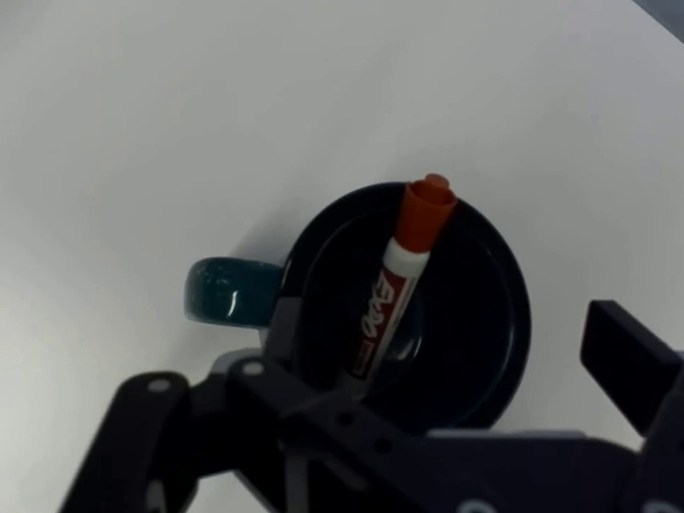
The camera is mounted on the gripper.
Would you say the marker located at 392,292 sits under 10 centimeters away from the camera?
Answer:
No.
